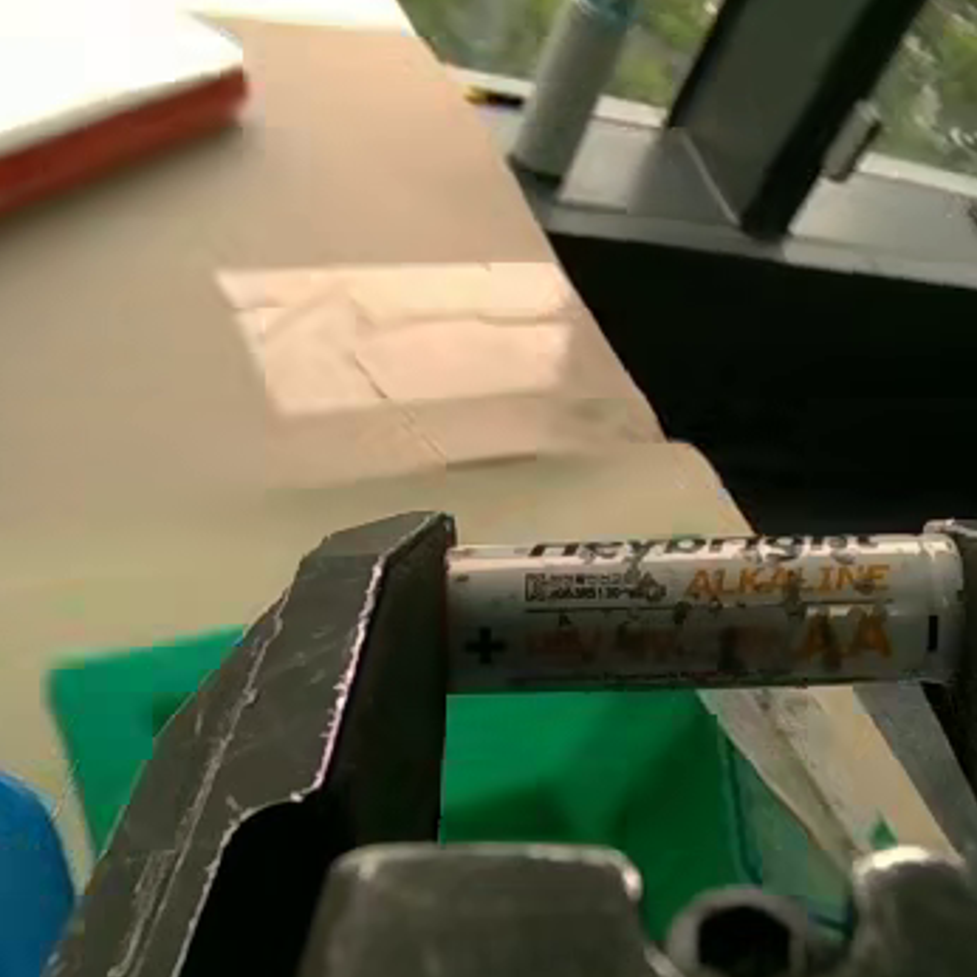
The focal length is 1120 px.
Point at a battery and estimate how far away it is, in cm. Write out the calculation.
Position in the image: (698, 608)
Opposite edges: (704, 537), (708, 686)
Size in pixels = √((708 - 704)² + (686 - 537)²) = 149 px
Physical size ≈ 1.4 cm
Depth = focal length × physical size / size in pixels = 1120 × 1.4 / 149 = 10.5 cm
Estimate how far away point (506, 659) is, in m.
0.10
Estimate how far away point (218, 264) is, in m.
0.31
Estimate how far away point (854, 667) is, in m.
0.10
